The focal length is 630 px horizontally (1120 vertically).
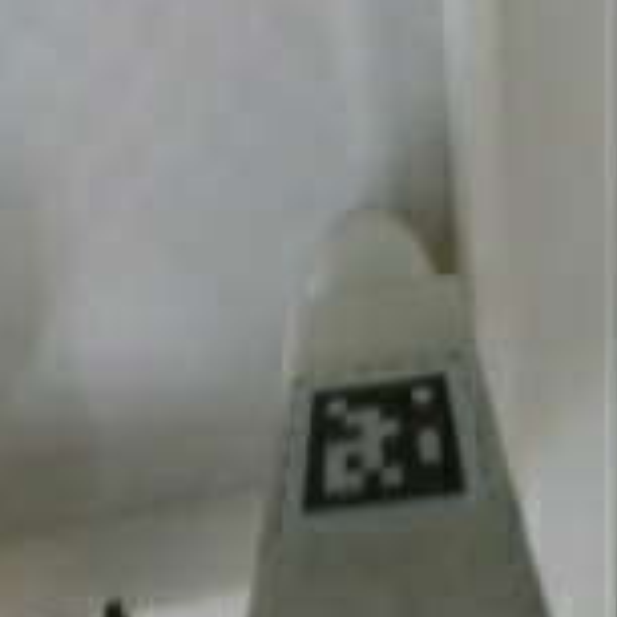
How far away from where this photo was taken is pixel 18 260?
0.150m

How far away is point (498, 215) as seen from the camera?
0.382 ft

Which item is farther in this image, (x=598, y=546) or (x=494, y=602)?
(x=598, y=546)

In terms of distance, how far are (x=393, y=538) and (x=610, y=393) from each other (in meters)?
0.070

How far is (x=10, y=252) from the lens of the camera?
0.150 m

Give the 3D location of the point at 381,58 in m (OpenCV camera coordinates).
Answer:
(0.016, -0.030, 0.137)

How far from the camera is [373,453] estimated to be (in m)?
0.085

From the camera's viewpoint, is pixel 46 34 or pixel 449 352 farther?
pixel 46 34

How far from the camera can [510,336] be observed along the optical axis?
12.1 centimetres

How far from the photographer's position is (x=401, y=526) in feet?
0.244

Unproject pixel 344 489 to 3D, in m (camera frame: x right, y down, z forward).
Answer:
(0.005, 0.013, 0.081)

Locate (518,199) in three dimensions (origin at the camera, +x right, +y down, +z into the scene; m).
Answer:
(0.039, -0.011, 0.116)

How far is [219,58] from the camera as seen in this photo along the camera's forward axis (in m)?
0.139

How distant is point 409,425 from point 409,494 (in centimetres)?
1.0

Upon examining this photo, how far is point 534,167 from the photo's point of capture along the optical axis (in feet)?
0.376

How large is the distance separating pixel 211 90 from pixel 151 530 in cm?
6.0

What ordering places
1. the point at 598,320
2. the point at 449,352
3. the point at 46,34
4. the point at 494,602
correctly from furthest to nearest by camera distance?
the point at 46,34
the point at 598,320
the point at 449,352
the point at 494,602

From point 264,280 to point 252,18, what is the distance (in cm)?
3.3

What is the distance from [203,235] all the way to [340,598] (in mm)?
87

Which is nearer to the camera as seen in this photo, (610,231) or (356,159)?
(610,231)

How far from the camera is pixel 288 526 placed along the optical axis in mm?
79

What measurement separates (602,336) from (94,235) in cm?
10.9

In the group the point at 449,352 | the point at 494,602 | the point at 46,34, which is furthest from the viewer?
the point at 46,34
